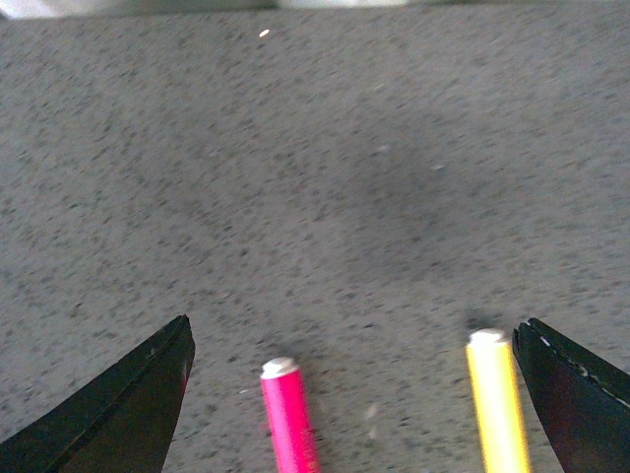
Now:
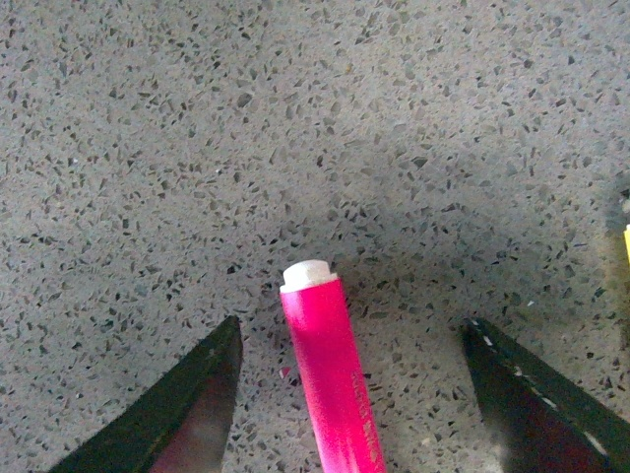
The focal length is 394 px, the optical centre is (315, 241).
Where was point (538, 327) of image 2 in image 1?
[418, 407]
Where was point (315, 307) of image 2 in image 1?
[280, 393]
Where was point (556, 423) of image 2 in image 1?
on the gripper
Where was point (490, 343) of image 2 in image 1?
on the gripper
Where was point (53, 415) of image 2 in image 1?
hidden
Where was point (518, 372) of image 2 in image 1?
on the gripper
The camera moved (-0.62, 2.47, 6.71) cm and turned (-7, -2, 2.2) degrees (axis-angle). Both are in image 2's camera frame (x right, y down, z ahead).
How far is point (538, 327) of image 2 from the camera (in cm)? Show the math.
In image 1: (418, 407)
Lens distortion: small
Corrected for the turn = (418, 407) rotated by (7, 2, -2.2) degrees = (433, 350)
Disparity in x = 433 - 538 = -105 px
Pixels from centre = 433 - 315 = 118 px
Depth = (focal length × move right - pixels from centre × move ahead) / disparity = (394 × (-0.62) - 118 × 6.71) / (-105) = (-244.28 - 791.78) / (-105) = -1036.06 / (-105) = 9.9 cm
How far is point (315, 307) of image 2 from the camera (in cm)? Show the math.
In image 1: (280, 393)
Lens distortion: small
Corrected for the turn = (280, 393) rotated by (7, 2, -2.2) degrees = (300, 341)
Disparity in y = 341 - 307 = 34 px
Pixels from centre = 341 - 241 = 100 px
Depth = (focal length × move down - pixels from centre × move ahead) / disparity = (394 × 2.47 - 100 × 6.71) / 34 = (973.18 - 671) / 34 = 302.18 / 34 = 8.9 cm
